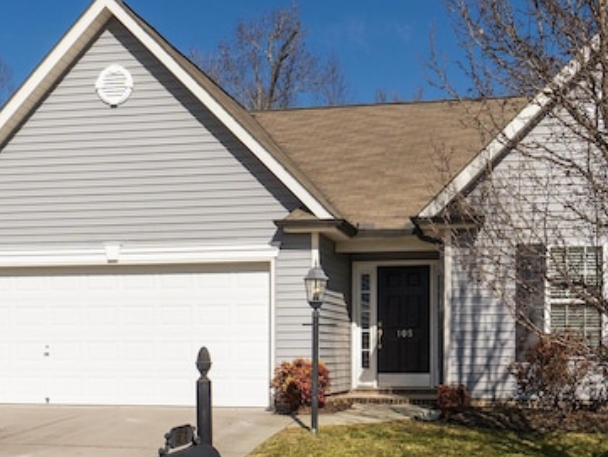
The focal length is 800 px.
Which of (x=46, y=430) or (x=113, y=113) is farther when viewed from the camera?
(x=113, y=113)

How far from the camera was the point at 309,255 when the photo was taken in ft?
39.3

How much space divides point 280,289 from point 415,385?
2925 millimetres

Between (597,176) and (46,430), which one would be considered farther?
(46,430)

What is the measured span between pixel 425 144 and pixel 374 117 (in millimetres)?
2106

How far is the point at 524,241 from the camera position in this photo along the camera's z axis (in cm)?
722

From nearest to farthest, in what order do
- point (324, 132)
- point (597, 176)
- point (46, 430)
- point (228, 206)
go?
point (597, 176) < point (46, 430) < point (228, 206) < point (324, 132)

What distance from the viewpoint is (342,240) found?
12.9m

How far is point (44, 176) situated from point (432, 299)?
6.58m

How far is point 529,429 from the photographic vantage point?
399 inches

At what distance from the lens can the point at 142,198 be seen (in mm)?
12872

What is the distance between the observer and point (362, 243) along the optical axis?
13113 millimetres

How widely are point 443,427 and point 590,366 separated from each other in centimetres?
224

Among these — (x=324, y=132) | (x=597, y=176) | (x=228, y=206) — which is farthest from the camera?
(x=324, y=132)

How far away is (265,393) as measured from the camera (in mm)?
12205

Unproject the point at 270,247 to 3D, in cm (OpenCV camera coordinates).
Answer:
(-50, 29, 1224)

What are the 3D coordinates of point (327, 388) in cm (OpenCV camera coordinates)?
(35, 239, 1187)

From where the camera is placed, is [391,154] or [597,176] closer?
[597,176]

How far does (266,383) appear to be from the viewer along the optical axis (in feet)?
39.8

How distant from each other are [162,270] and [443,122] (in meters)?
6.11

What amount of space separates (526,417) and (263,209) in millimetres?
4935

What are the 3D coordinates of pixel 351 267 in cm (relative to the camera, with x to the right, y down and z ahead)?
(81, 66, 1359)

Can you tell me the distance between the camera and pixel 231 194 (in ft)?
41.0
